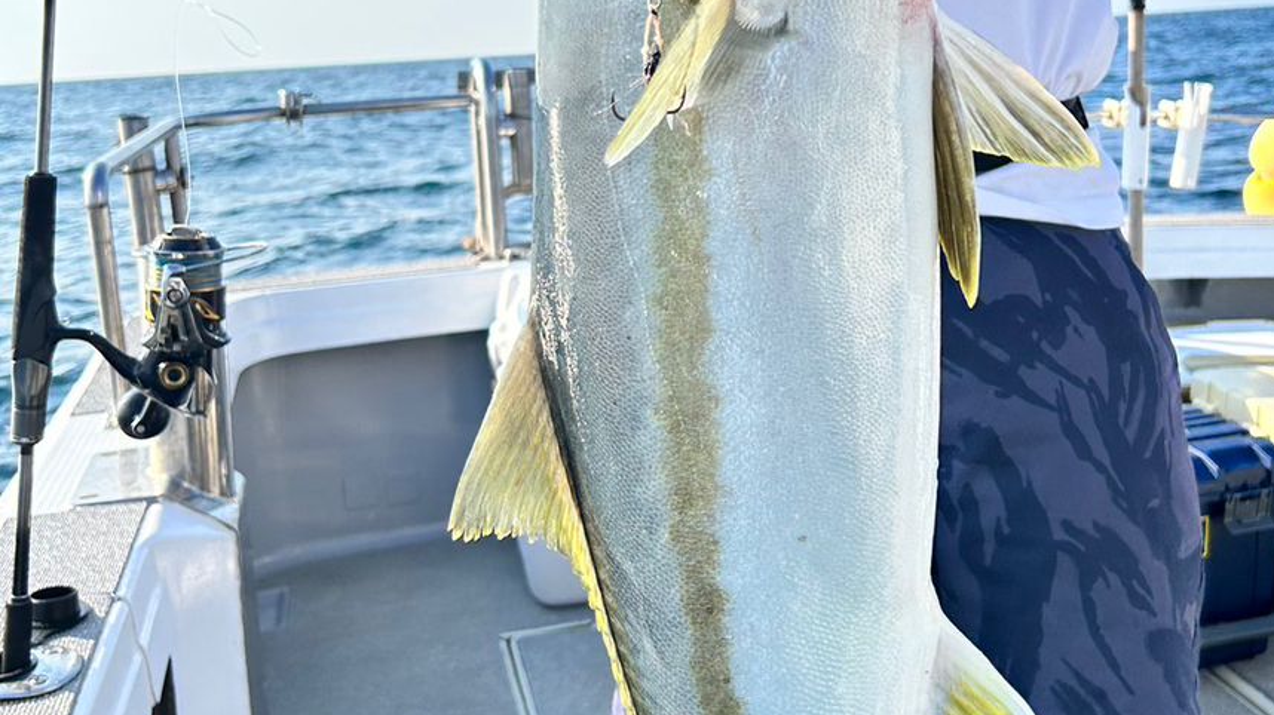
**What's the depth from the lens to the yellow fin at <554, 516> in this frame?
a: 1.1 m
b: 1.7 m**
a

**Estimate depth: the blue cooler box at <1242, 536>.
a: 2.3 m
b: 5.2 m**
a

